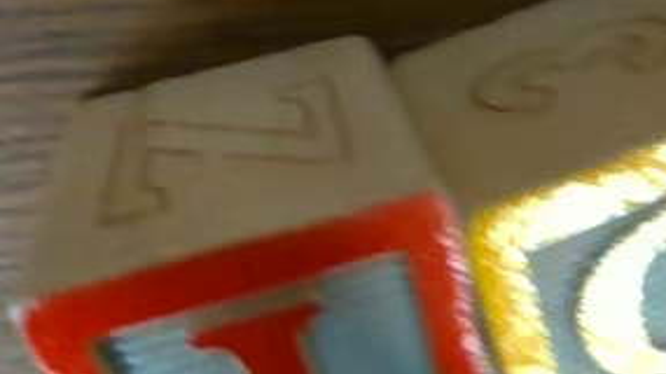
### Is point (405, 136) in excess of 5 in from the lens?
no

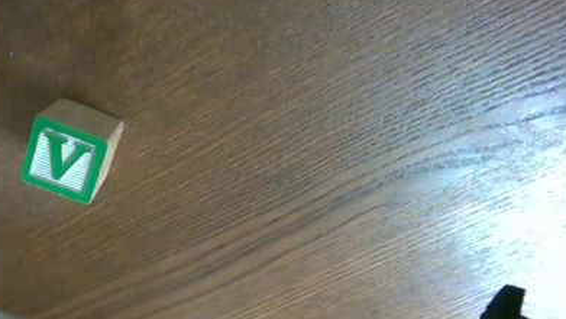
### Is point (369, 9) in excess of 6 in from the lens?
yes

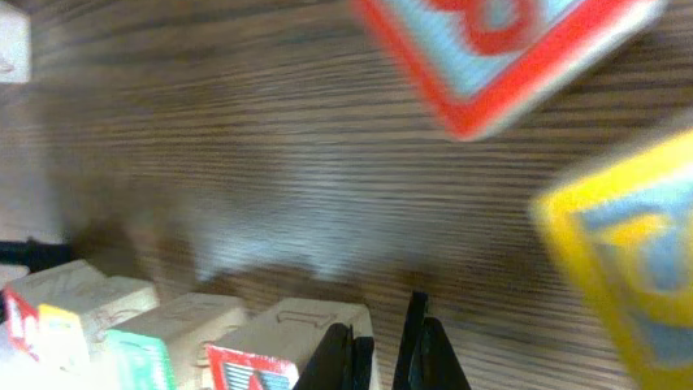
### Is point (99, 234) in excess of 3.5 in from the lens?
yes

